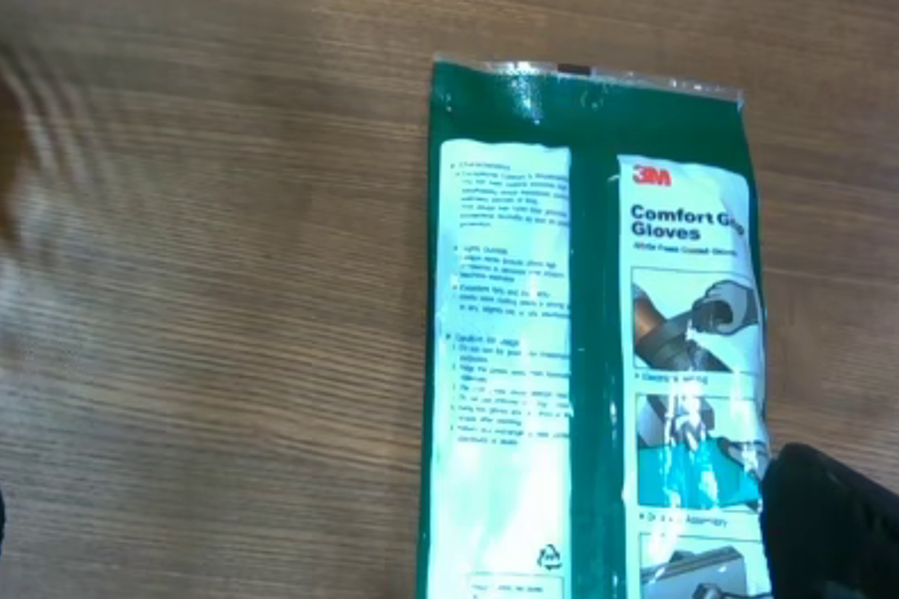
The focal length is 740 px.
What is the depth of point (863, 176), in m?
0.324
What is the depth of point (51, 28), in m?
0.304
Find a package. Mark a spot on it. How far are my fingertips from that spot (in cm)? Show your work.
Where the fingertips would meet: pixel (379, 489), depth ≈ 9.5 cm
Package: pixel (595, 465), depth ≈ 25.6 cm
Ahead = object depth - fingertip depth = 25.6 - 9.5 = 16.1 cm
Right of the fingertips ≈ 7.3 cm
Down from the fingertips ≈ 4.9 cm
Distance = sqrt(ahead^2 + right^2 + down^2) = sqrt(16.1^2 + 7.3^2 + 4.9^2) = 18.3 cm
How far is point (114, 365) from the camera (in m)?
0.263
